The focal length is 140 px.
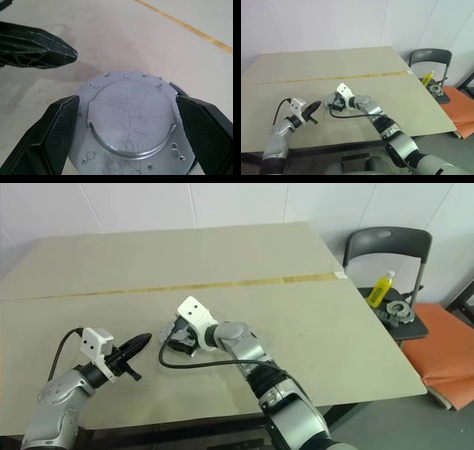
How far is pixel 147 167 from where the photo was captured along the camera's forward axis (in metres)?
0.075

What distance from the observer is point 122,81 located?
11.3 cm

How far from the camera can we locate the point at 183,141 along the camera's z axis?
0.278ft

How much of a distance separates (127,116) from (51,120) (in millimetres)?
46

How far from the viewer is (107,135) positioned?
8.3 cm

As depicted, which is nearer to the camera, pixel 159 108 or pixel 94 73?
pixel 159 108

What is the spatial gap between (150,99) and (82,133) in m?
0.051

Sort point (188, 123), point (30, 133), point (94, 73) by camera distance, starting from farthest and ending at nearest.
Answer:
point (94, 73) > point (188, 123) > point (30, 133)

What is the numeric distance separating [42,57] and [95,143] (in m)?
0.071

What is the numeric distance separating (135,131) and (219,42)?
0.692 feet

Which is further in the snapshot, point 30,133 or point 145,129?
point 145,129

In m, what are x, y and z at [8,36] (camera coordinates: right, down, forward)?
(-0.072, -0.035, 0.097)

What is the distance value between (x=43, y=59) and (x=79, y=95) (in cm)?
3.7

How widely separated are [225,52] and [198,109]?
17.2cm

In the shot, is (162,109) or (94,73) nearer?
(162,109)

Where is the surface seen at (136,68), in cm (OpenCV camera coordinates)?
(2.8, -2.4, 18.2)

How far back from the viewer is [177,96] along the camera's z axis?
0.102 meters

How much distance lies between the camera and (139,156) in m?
0.077

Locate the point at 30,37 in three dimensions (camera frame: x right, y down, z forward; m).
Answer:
(-0.058, -0.034, 0.098)

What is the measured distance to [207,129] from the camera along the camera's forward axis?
0.067 metres

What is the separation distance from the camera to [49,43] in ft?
0.338

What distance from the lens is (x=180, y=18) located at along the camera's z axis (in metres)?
0.260

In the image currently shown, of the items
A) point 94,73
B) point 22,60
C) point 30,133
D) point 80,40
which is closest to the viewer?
point 30,133
